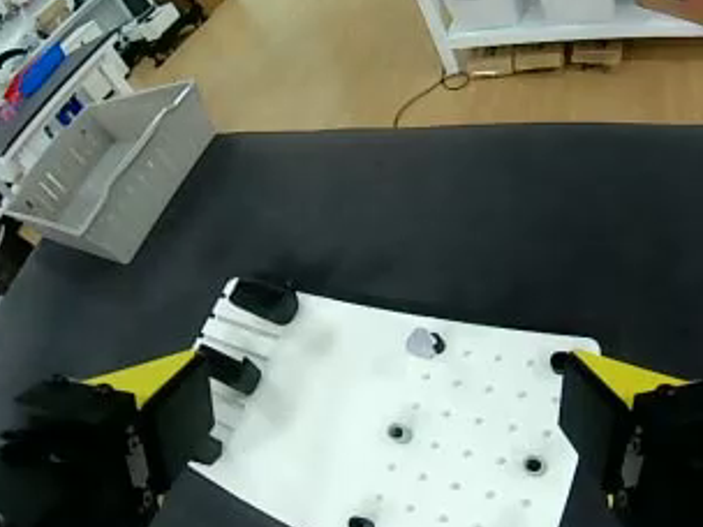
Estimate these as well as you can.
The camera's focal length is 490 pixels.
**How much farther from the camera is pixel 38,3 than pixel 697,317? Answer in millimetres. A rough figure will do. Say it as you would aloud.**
three thousand ninety-eight millimetres

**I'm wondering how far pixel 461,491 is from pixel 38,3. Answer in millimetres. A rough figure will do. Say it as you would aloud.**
four thousand nine hundred two millimetres

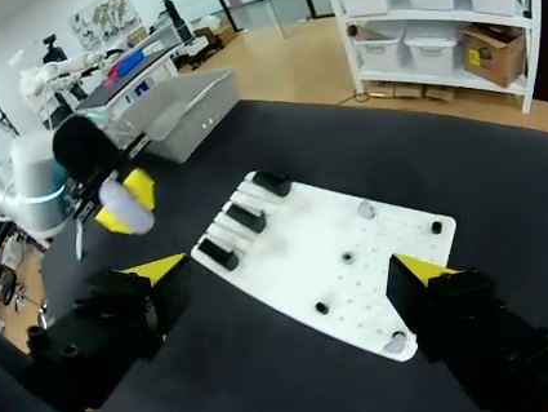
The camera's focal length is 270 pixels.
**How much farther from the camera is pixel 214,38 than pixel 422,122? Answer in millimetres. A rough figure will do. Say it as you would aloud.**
three thousand one hundred eleven millimetres

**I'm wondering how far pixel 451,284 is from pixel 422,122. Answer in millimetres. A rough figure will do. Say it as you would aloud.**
three hundred fifty-seven millimetres

